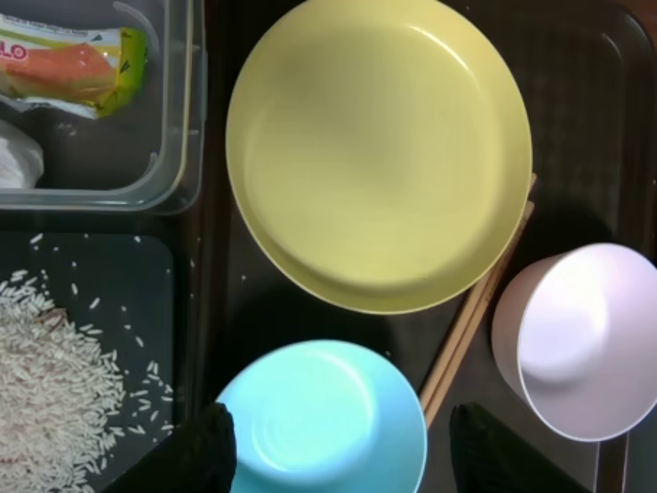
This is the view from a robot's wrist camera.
Operator: How much do the fingers need to go left or right to get in line with the light blue bowl @ column 321, row 402? Tell me briefly.
Robot: 1.0 centimeters left to line up with the light blue bowl @ column 321, row 402.
Operator: How far should the end effector advance along its axis to be level with the light blue bowl @ column 321, row 402? Tell me briefly.
Robot: Still 14.4 centimeters.
